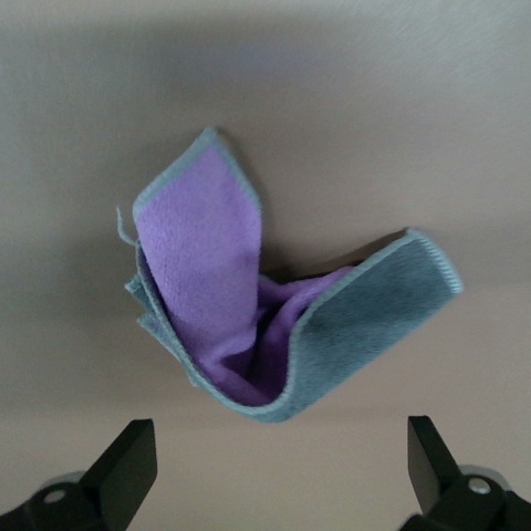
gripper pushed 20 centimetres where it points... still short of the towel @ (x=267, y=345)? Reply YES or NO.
NO
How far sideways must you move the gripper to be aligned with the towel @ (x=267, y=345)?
Looks like 0.015 metres left.
